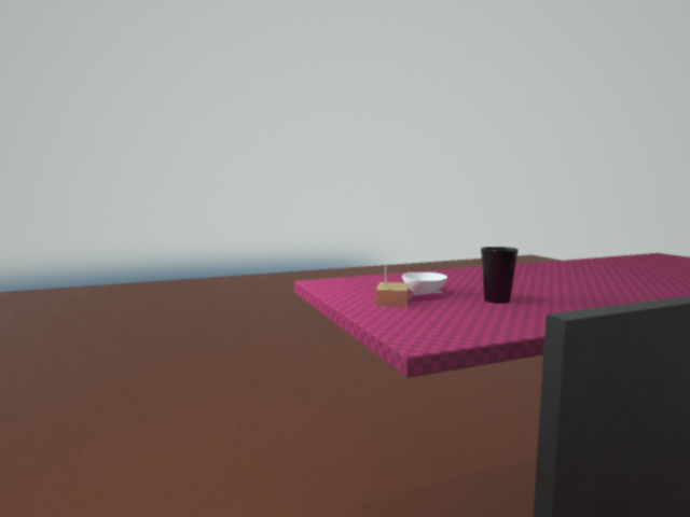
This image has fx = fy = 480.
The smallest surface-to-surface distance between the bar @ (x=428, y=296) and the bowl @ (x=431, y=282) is 1.4 cm.
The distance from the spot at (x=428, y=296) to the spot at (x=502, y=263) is 15.5 cm.
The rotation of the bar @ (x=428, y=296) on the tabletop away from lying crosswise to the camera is 20 degrees.
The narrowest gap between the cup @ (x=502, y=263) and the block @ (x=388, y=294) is 14.5 cm.
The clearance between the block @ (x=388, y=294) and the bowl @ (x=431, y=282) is 2.1 cm.
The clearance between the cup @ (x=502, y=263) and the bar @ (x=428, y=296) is 7.9 cm.
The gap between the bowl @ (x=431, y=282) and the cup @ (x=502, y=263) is 7.5 cm.
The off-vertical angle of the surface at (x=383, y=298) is 0 degrees.
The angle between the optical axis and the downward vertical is 81 degrees.
